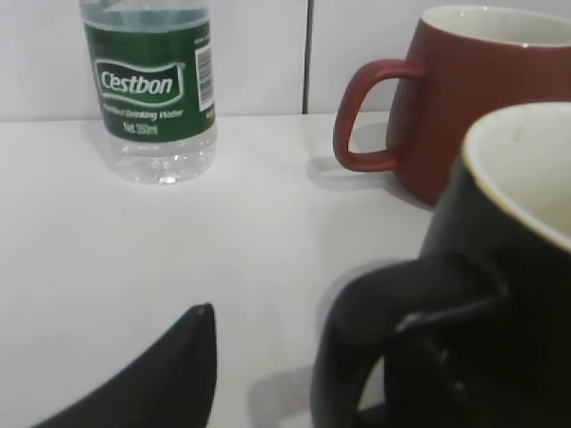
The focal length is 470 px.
[request] Distance from the end of the fingers to the black cup at pixel (526,285), please. Give it in cm. Leave out the unit.
[reply] 5.8
